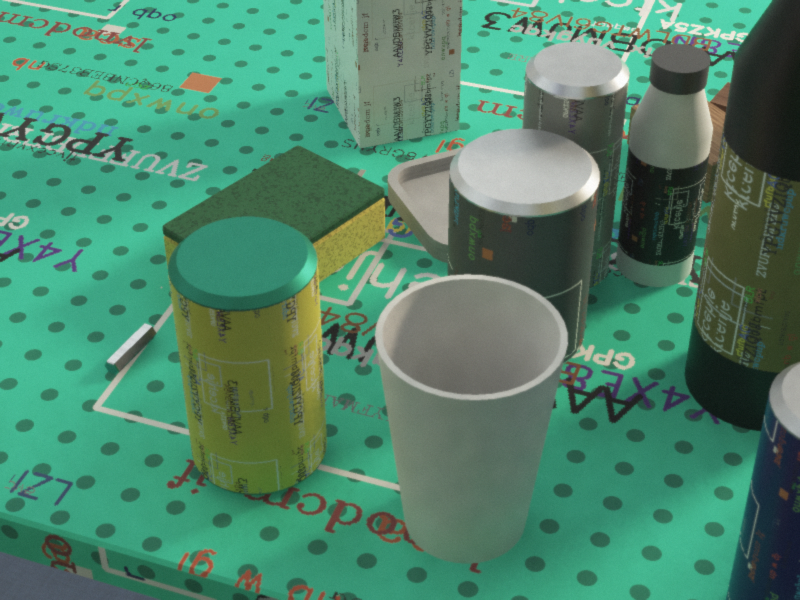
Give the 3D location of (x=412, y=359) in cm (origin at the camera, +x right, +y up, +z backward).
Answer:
(0.6, -2.7, -65.8)

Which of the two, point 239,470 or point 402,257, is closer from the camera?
point 239,470

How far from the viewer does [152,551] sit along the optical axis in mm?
674

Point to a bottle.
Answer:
(666, 169)

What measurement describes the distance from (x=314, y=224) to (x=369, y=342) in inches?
2.95

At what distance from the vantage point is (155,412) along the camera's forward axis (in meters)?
0.746

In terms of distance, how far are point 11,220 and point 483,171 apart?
12.40 inches

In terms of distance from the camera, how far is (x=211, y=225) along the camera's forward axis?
0.664 metres

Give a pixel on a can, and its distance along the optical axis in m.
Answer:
(250,353), 0.640 m

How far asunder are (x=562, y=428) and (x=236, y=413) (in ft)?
0.565

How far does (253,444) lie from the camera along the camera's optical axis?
674 mm

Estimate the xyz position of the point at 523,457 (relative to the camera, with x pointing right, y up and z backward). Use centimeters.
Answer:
(5.3, -6.7, -62.5)

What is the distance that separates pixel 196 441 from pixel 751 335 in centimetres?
26.8

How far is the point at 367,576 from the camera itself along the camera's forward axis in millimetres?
662

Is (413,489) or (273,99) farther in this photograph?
(273,99)

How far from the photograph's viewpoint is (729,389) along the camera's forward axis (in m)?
0.725

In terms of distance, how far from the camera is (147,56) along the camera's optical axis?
102.5 cm

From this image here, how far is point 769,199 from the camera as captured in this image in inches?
25.63

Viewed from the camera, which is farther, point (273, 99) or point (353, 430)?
point (273, 99)
